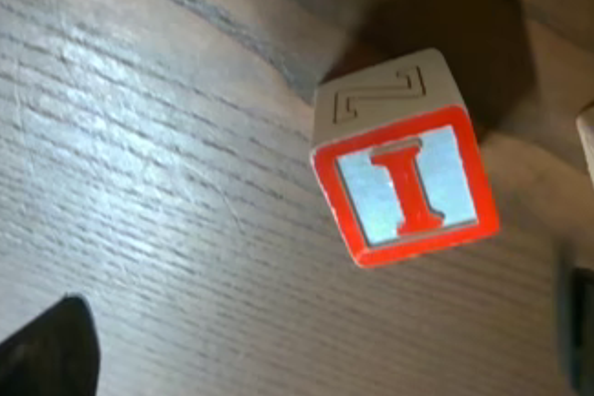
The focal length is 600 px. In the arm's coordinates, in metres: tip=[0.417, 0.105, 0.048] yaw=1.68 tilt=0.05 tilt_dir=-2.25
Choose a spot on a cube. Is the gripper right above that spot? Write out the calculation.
Cube: at (395, 145)
Going straight down, the gripper lands at: (318, 169)
Error right in the picture ≈ 0.014 m
Error up in the picture ≈ 0.022 m
Picture right, in the arm's axes = (cos(yaw), sin(yaw)) = (cos(1.68), sin(1.68)) = (-0.109, 0.994)
Picture up, in the arm's axes = (-sin(yaw), cos(yaw)) = (-0.994, -0.109)
Move = error right · picture right + error up · picture up = 0.014 · (-0.109, 0.994) + 0.022 · (-0.994, -0.109) = (-0.023, 0.012) m
New position = tip + move = (0.417, 0.105) + (-0.023, 0.012) = (0.394, 0.117) m
Distance to move = √((-0.023)² + 0.012²) = 0.026 m
Lined up (within 0.02 m)? 0.026 ≥ 0.02, so no
